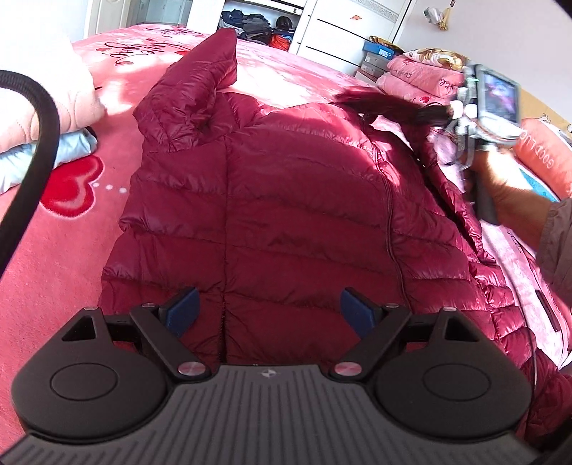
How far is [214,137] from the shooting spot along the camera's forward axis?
0.900 ft

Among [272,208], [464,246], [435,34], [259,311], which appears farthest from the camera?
[435,34]

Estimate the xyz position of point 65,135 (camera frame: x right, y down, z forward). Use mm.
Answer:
(-227, -98, 189)

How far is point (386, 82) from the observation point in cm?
128.8

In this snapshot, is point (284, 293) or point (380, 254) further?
point (380, 254)

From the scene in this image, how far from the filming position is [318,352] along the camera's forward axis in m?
0.16

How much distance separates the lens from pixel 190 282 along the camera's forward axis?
0.17 m

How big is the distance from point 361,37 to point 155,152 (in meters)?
2.40

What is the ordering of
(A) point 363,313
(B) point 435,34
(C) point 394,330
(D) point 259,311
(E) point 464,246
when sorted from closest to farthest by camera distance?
(C) point 394,330 < (A) point 363,313 < (D) point 259,311 < (E) point 464,246 < (B) point 435,34

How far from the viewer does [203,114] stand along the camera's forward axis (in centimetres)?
27.4

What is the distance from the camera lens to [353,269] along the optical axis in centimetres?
21.5

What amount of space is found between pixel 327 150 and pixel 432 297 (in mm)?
194

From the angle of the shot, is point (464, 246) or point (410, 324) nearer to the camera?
point (410, 324)

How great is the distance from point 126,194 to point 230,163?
109 millimetres

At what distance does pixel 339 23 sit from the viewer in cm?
170.2

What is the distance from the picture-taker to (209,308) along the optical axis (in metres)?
0.16

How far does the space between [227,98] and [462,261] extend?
37.1cm

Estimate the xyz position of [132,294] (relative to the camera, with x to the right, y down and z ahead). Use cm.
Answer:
(-9.7, 4.0, 14.5)

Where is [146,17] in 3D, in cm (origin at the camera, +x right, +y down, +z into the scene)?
(-222.2, -347.3, 276.7)

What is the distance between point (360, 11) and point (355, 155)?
7.549 feet

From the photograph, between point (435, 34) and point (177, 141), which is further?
point (435, 34)

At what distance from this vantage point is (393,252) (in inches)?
9.57

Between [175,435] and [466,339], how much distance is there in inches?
3.51
